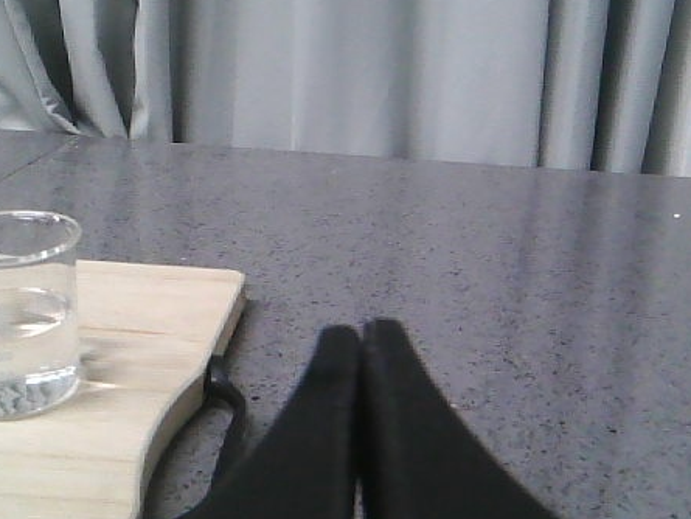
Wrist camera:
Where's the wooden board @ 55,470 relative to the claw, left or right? Left.
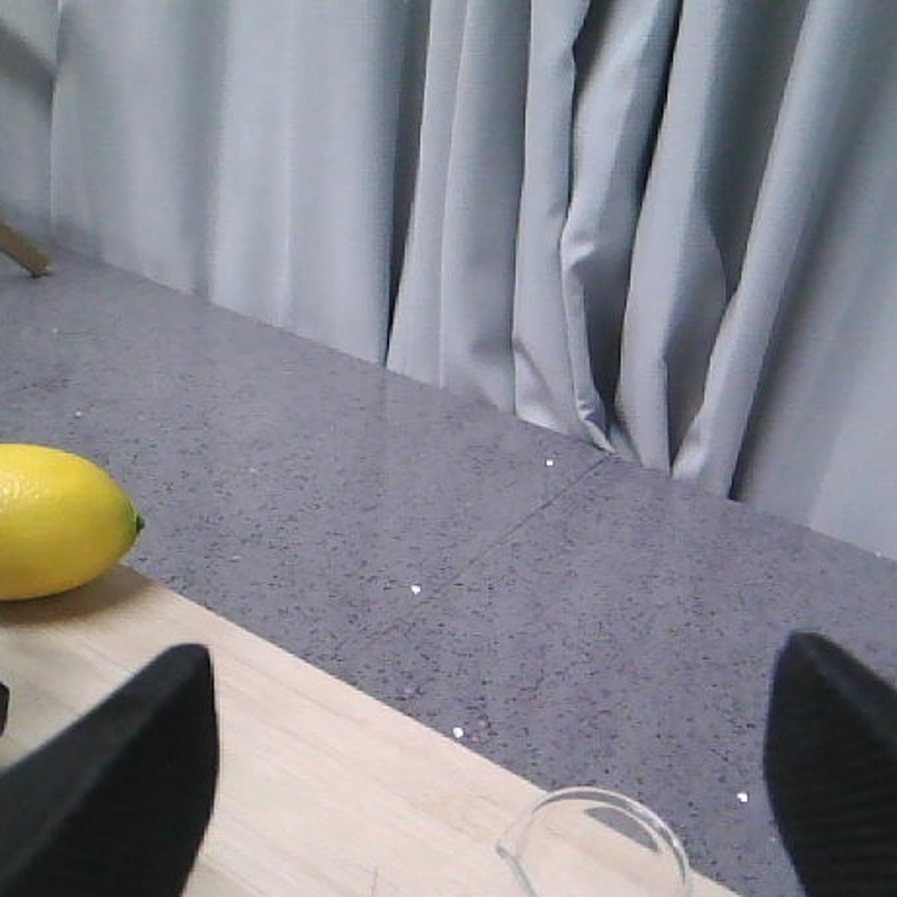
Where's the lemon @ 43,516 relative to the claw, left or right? Left.
